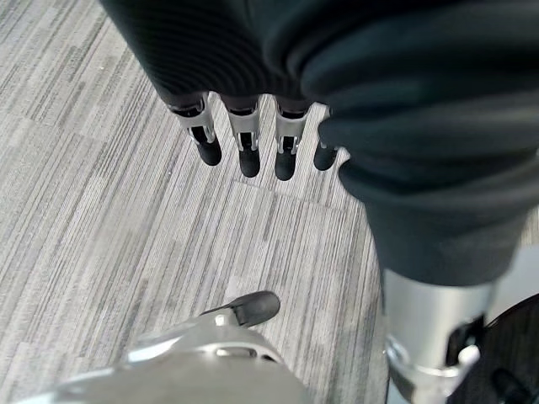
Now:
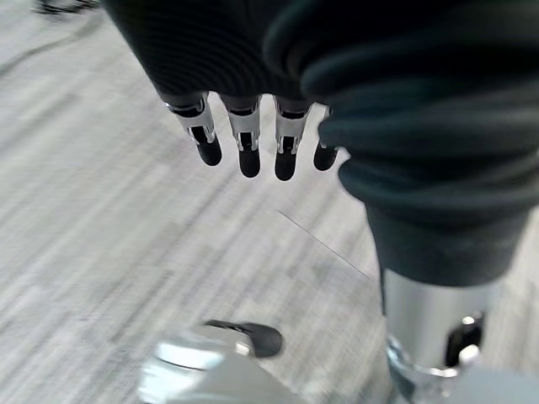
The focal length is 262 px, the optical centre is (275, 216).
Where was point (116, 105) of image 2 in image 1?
[38, 132]
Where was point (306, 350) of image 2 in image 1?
[304, 301]
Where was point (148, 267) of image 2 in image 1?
[129, 277]
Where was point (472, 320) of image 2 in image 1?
on the gripper
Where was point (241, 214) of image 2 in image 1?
[201, 197]
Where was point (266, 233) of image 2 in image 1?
[233, 207]
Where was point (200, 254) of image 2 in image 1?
[174, 249]
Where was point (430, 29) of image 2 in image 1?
on the gripper
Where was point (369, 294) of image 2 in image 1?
[349, 230]
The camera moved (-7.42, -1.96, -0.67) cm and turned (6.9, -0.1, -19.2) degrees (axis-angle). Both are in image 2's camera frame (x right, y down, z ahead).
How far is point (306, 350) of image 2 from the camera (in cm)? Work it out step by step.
In image 1: (304, 301)
Lens distortion: small
Corrected for the turn = (304, 301) rotated by (-6.9, 0.1, 19.2) degrees = (269, 342)
Disparity in x = 269 - 306 = -37 px
Pixels from centre = 269 - 275 = -6 px
Depth = (focal length × move right - pixels from centre × move ahead) / disparity = (262 × (-7.42) - (-6) × (-0.67)) / (-37) = (-1944.04 - 4.02) / (-37) = -1948.06 / (-37) = 52.7 cm
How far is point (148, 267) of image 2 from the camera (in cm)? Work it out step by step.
In image 1: (129, 277)
Lens distortion: small
Corrected for the turn = (129, 277) rotated by (-6.9, 0.1, 19.2) degrees = (109, 257)
Disparity in x = 109 - 148 = -39 px
Pixels from centre = 109 - 275 = -166 px
Depth = (focal length × move right - pixels from centre × move ahead) / disparity = (262 × (-7.42) - (-166) × (-0.67)) / (-39) = (-1944.04 - 111.22) / (-39) = -2055.26 / (-39) = 52.7 cm
